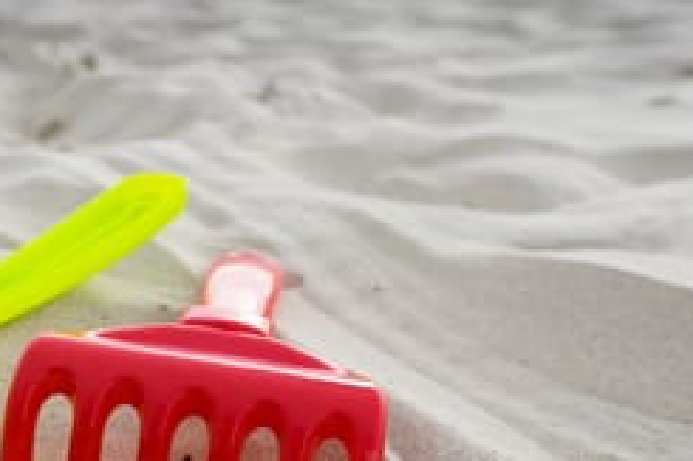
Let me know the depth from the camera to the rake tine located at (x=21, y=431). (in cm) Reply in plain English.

The camera is 42.5 cm from the rake tine located at (x=21, y=431).

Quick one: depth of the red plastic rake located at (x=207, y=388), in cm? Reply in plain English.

Somewhere near 42.3 cm.

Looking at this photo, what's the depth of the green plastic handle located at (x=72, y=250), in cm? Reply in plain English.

Approximately 54.6 cm.

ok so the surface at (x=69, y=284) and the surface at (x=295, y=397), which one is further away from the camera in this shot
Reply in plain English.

I think the surface at (x=69, y=284).

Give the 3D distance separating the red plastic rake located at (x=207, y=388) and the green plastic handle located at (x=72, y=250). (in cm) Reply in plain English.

It's about 13.4 cm.

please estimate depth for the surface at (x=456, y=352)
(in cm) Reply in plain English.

Close to 54.8 cm.

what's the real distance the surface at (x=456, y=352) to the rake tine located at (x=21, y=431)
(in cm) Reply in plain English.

It comes to 17.6 cm.

